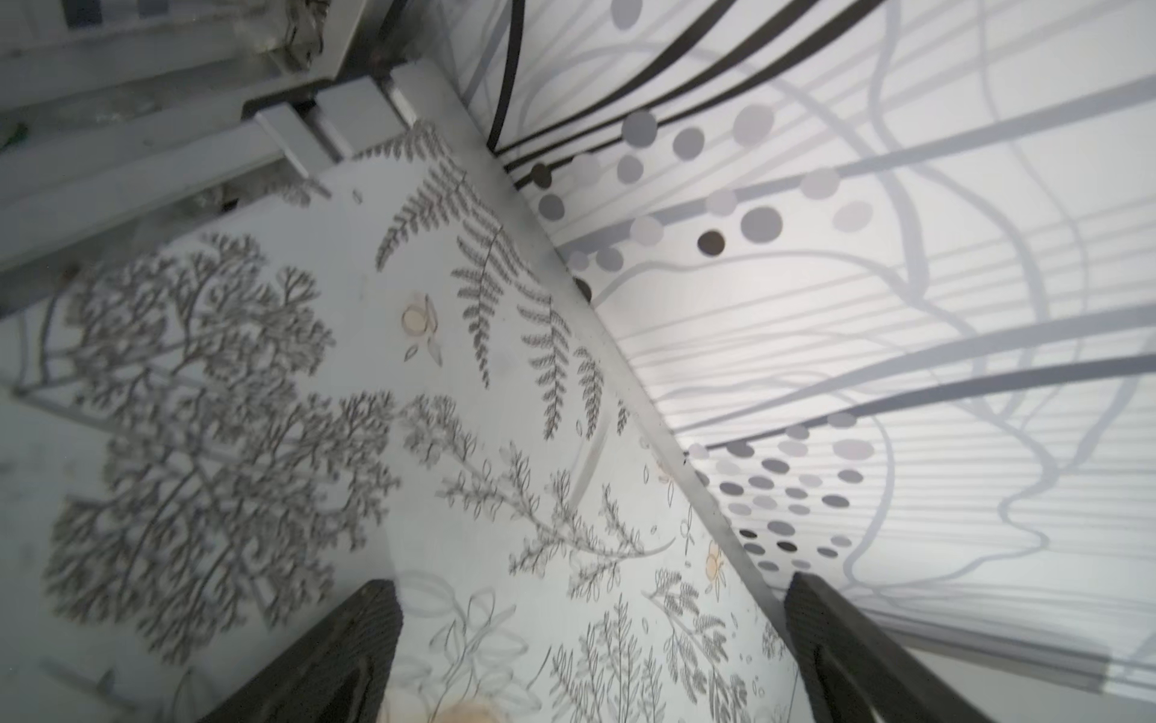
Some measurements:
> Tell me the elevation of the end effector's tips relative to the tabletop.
~1.6 inches
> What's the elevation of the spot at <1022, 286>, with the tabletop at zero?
~5.3 inches
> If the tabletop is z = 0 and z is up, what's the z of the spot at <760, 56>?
~3.5 inches
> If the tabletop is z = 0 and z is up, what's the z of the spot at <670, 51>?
~2.5 inches
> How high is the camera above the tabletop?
~4.4 inches
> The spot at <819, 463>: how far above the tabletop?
~2.2 inches
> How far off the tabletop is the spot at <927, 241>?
~4.5 inches
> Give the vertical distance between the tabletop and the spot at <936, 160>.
~4.8 inches
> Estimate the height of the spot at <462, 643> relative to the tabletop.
~0.0 inches
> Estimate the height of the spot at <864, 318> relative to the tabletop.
~3.7 inches
